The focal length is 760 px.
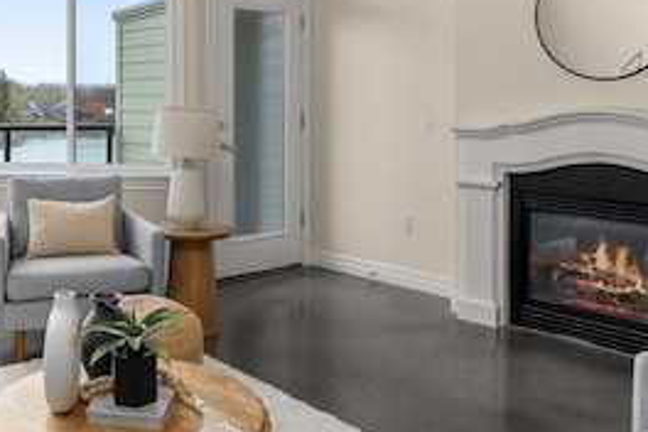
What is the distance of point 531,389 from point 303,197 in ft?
8.04

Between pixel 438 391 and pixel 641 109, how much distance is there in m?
1.70

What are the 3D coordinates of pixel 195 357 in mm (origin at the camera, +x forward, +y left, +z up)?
(3020, 508, -535)

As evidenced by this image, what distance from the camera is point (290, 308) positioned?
466cm

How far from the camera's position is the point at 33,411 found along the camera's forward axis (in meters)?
1.98

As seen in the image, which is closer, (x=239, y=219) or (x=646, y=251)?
(x=646, y=251)

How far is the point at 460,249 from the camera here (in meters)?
4.59

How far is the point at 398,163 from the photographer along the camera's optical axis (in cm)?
523

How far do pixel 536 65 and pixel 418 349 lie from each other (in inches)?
63.3

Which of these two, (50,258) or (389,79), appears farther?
(389,79)

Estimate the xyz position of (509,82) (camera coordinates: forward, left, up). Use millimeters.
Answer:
(4346, -984, 746)

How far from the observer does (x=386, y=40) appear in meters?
5.18

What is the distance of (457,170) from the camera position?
15.0ft

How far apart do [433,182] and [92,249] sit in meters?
2.27

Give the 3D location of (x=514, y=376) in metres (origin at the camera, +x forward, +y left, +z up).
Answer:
(3.76, -0.81, -0.68)

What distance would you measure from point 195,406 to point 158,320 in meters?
0.24

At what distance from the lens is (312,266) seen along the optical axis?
576 cm

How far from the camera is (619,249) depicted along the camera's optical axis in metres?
4.15

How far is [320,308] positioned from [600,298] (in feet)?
4.79

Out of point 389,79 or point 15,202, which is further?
point 389,79

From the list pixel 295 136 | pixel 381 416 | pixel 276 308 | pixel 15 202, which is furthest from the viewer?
pixel 295 136

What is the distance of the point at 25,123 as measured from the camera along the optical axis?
16.0ft

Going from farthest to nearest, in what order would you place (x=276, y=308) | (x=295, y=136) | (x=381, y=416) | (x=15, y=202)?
(x=295, y=136)
(x=276, y=308)
(x=15, y=202)
(x=381, y=416)
